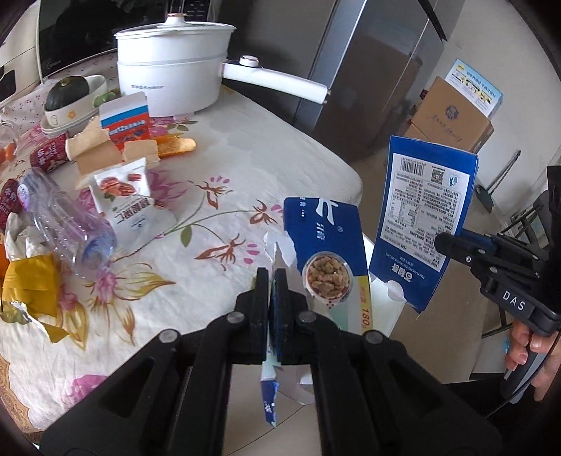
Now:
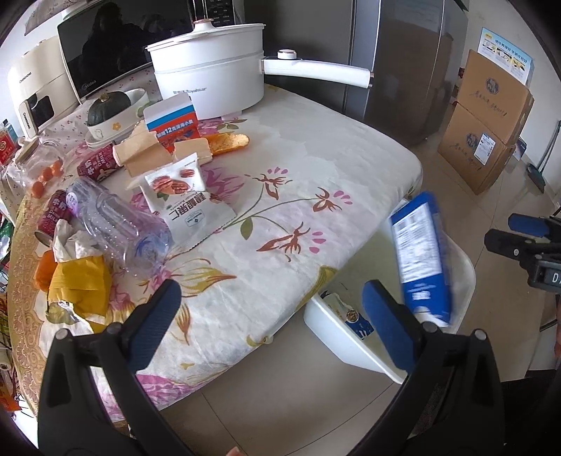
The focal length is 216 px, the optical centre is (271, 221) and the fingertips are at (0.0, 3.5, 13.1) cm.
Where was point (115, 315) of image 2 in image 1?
[65, 316]
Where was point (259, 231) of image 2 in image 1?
[197, 239]
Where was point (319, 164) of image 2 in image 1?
[261, 176]
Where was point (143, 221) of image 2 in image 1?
[90, 223]
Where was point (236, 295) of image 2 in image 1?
[175, 300]
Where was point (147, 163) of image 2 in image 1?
[96, 161]
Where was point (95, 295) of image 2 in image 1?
[46, 295]
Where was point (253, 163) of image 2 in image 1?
[197, 170]
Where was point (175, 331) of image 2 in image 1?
[122, 333]
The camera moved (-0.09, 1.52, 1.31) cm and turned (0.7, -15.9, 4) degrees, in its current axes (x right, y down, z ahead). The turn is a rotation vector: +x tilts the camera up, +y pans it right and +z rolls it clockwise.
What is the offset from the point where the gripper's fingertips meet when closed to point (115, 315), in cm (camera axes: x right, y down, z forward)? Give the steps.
Match in image 1: (65, 316)
Lens distortion: too large to triangulate
Depth ≈ 16.4 cm
Right of the camera ≈ -16.1 cm
Down from the camera ≈ 9.8 cm
Offset = (right, down, depth) - fingertips = (-16.1, 9.8, 16.4) - (0.0, 3.5, 13.1) = (-16.1, 6.3, 3.3) cm
Between the fingers? no
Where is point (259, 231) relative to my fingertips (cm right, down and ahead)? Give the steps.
Match in image 1: (197, 239)
Lens distortion: too large to triangulate
Depth ≈ 21.9 cm
Right of the camera = (x - centre x) * depth / focal length = (259 - 271) * 21.9 / 216 = -1.2 cm
Down from the camera = (y - centre y) * depth / focal length = (231 - 221) * 21.9 / 216 = 1.0 cm
Offset = (right, down, depth) - fingertips = (-1.2, 1.0, 21.9) - (0.0, 3.5, 13.1) = (-1.2, -2.5, 8.8) cm
Between the fingers? no
